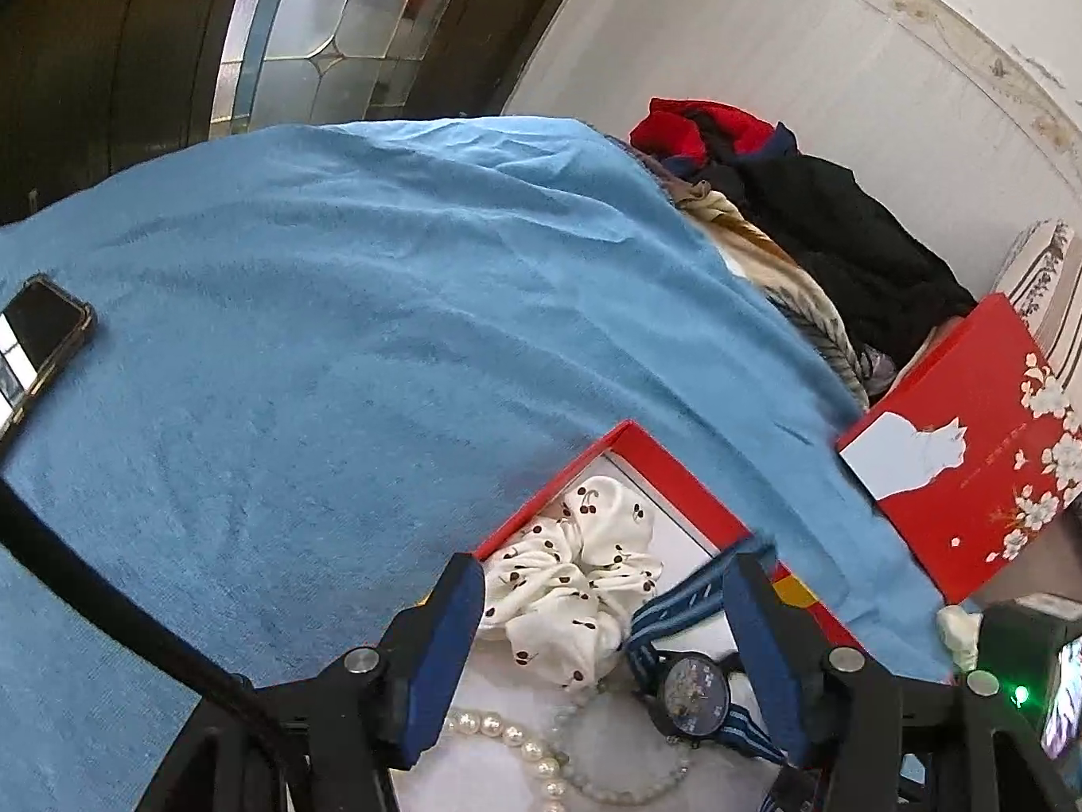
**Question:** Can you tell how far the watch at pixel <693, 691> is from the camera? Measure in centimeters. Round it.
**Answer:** 17 centimeters

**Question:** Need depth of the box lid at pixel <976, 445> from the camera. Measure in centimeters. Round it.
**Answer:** 36 centimeters

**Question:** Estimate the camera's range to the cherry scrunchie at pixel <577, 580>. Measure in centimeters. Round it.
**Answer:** 17 centimeters

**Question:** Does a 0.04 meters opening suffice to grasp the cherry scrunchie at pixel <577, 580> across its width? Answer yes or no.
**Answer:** No

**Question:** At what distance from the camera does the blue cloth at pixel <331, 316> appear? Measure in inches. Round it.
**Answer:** 8 inches

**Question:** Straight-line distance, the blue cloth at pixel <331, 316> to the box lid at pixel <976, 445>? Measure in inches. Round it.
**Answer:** 20 inches

